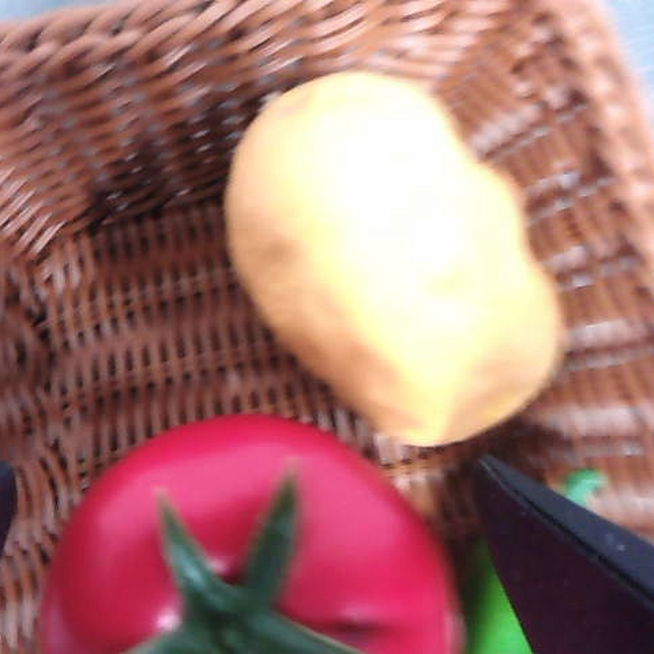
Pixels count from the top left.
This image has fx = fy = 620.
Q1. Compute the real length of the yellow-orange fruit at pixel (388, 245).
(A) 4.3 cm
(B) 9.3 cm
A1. B

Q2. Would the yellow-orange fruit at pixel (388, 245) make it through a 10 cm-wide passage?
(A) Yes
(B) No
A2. A

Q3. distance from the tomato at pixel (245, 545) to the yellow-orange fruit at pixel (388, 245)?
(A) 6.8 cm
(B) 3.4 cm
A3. A

